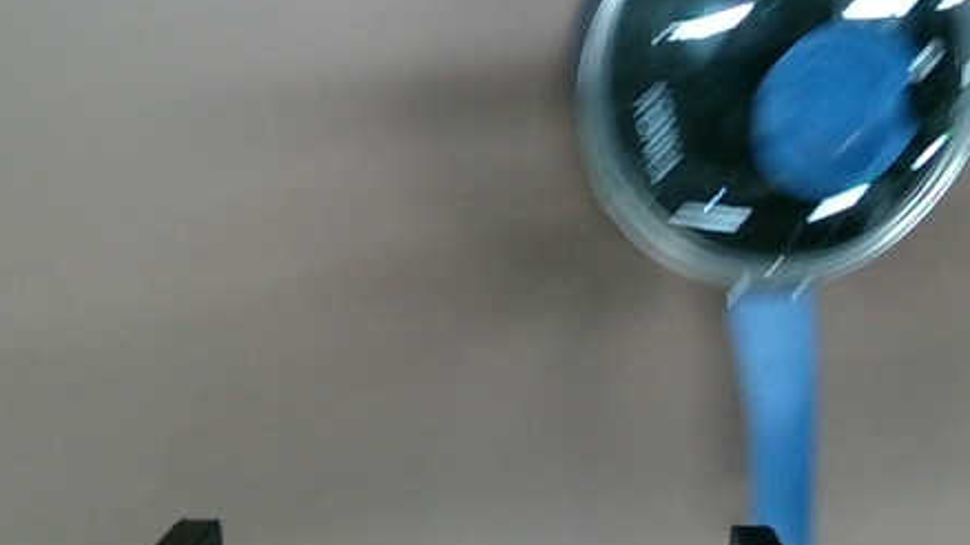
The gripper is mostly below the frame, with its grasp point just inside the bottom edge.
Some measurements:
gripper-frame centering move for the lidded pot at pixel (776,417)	right 0.125 metres, down 0.055 metres
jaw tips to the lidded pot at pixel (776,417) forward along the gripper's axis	0.241 metres
